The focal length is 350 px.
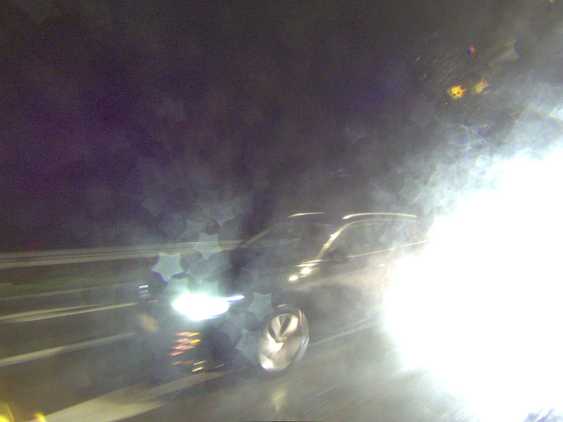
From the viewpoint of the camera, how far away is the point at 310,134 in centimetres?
1745

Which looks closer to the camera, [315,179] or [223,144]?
[223,144]

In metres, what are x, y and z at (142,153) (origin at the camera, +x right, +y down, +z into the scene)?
(-5.64, -2.23, 14.20)

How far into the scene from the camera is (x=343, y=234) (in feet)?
14.4

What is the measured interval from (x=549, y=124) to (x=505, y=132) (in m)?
7.27

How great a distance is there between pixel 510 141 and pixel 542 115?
6307mm

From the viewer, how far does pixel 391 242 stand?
4294 millimetres

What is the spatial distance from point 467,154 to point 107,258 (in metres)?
32.6

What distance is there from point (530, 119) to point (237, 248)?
37.3 m

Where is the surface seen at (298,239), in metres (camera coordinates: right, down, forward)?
(0.19, 0.31, 3.90)

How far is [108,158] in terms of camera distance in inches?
510

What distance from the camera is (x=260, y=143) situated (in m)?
17.8

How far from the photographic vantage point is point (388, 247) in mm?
4319

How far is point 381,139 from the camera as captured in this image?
28486 mm

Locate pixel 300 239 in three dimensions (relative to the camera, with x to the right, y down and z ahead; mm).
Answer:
(214, 305, 3892)

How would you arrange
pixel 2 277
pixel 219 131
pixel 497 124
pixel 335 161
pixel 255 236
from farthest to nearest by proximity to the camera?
pixel 497 124 → pixel 335 161 → pixel 219 131 → pixel 2 277 → pixel 255 236

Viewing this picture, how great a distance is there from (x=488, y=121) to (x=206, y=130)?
3063cm

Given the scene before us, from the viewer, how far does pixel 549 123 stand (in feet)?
126

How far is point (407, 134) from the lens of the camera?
26707 millimetres

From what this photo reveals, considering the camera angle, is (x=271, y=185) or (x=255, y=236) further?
(x=271, y=185)

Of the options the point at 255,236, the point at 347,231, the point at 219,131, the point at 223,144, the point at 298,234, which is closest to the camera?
the point at 298,234

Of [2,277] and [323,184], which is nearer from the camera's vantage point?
[2,277]

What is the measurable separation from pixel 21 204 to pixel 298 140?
527 inches
